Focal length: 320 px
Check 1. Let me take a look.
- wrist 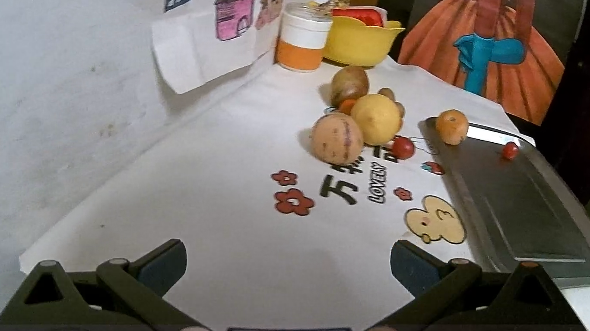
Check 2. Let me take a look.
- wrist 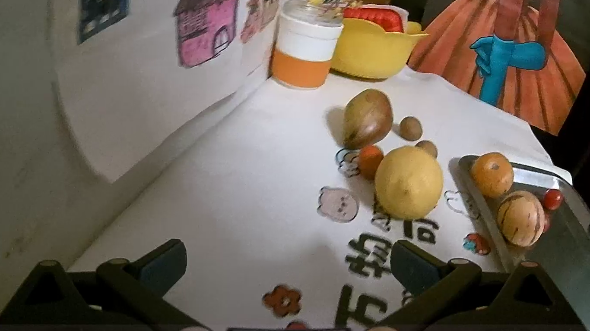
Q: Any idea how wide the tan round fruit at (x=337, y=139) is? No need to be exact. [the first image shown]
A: 51 mm
